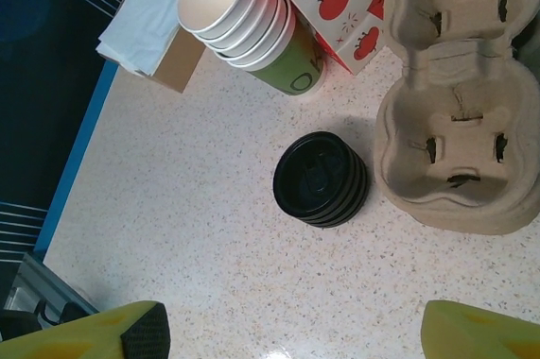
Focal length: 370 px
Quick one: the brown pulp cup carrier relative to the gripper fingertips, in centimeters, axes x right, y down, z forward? (13.0, -7.7, 17.8)
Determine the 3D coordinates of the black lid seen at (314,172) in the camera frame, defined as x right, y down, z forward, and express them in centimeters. (2.8, -0.9, 37.9)
